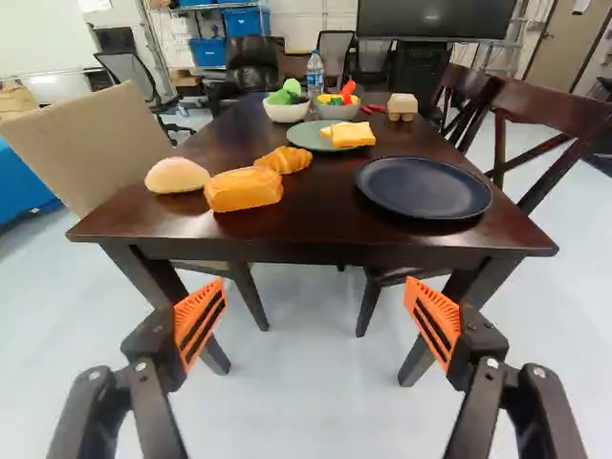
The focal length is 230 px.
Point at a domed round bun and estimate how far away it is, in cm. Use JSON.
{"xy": [177, 174], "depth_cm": 41.8}
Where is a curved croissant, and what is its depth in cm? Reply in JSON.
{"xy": [284, 160], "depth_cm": 49.6}
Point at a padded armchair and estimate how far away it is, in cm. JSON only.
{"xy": [92, 142], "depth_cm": 66.1}
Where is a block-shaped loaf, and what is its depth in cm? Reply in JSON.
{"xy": [244, 189], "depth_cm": 37.8}
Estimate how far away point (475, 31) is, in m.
2.583
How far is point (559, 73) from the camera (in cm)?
325.9
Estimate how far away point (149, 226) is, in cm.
36.7
